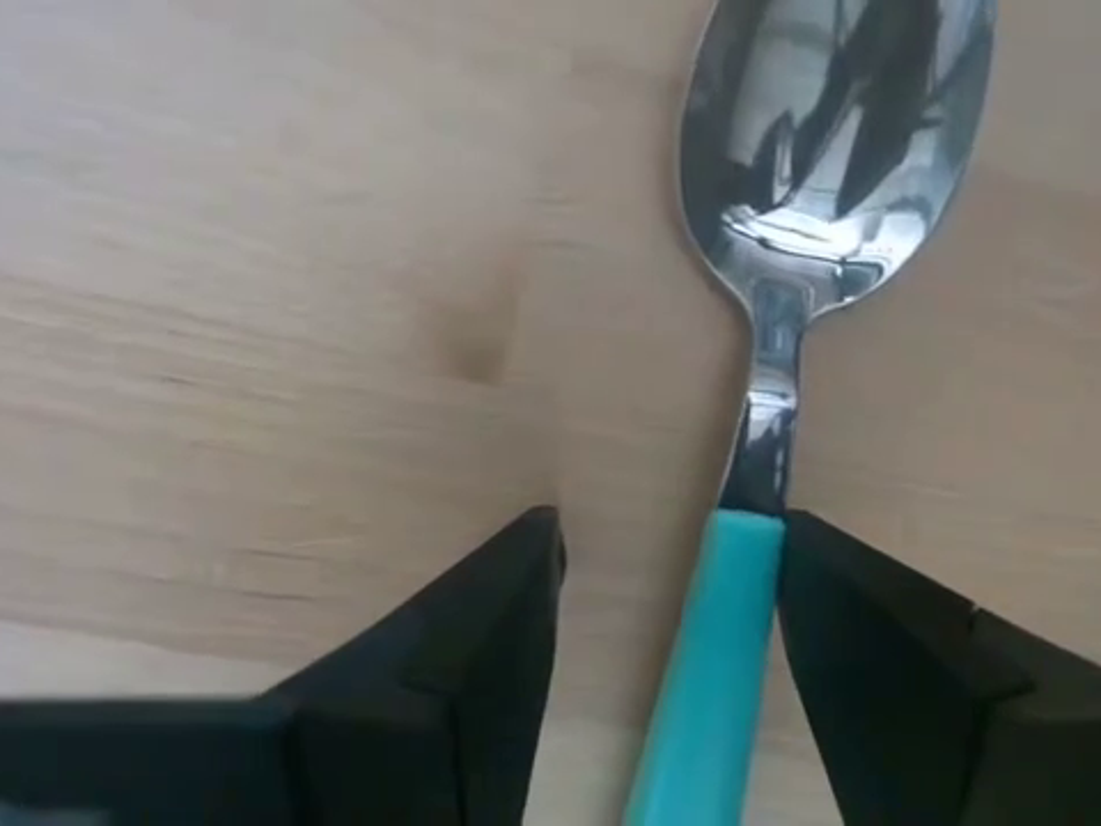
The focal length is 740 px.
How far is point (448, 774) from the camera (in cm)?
5.4
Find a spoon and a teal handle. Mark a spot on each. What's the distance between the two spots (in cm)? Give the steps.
Spoon: at (833, 104), depth ≈ 9.9 cm
Teal handle: at (703, 730), depth ≈ 9.8 cm
Difference in the image plane ≈ 8.6 cm
Depth difference = 9.9 − 9.8 = 0.1 cm
Distance = √(difference in the image plane² + depth difference²) = √(8.6² + 0.1²) = 8.6 cm
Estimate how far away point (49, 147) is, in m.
0.102
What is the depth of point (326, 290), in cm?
10.6
